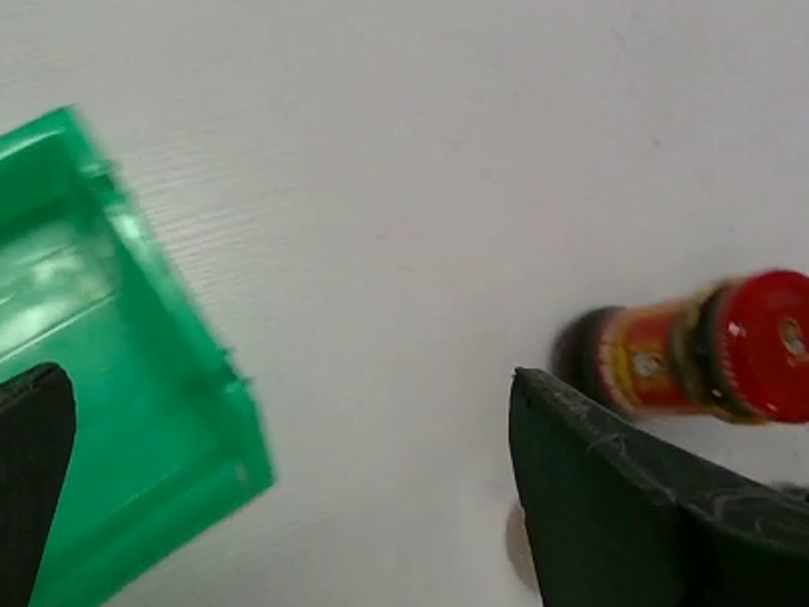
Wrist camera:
1. the depth at the green tray near 13,259? Give it in m.
0.363 metres.
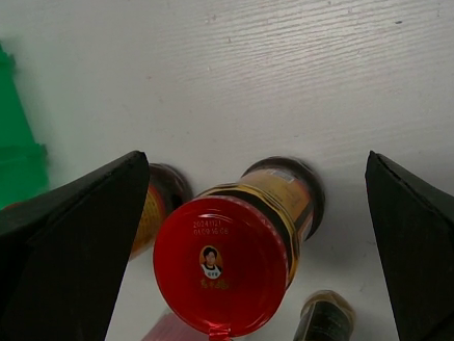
2. the depth at the red-capped bottle near 228,247? Give it in m.
0.181 metres.
